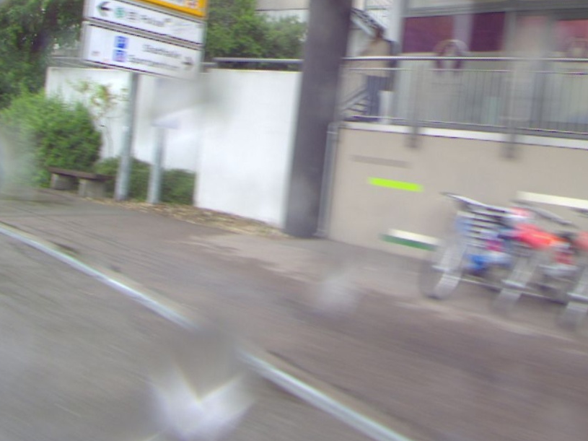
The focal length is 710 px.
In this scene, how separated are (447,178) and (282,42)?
49.7 ft

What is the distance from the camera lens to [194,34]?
13.8m

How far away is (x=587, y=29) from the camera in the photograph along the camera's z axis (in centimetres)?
1067

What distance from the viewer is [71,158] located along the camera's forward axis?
1663 cm

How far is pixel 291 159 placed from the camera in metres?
12.0

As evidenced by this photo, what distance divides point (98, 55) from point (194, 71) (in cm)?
202

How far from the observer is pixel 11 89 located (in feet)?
61.2

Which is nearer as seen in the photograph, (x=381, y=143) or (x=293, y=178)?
(x=381, y=143)

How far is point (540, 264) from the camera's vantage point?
289 inches

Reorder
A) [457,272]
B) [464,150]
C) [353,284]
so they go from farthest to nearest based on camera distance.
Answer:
[464,150], [353,284], [457,272]

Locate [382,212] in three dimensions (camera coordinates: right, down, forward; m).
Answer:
(1.37, -0.11, 10.90)

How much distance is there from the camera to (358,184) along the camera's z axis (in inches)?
441

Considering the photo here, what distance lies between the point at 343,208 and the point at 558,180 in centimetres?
372

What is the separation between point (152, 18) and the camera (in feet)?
43.0

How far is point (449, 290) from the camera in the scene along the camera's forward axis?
24.9 ft

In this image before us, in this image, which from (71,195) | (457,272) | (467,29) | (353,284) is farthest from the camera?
(71,195)

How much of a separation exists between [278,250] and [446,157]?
8.91ft

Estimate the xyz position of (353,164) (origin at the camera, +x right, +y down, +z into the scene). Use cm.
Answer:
(96, -85, 1134)

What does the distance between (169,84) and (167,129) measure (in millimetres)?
830

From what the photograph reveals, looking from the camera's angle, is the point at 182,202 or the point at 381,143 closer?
the point at 381,143

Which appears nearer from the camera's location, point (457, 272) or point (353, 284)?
point (457, 272)

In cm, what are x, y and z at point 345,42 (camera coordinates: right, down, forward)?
(86, -280, 1146)

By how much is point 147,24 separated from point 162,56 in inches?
25.0
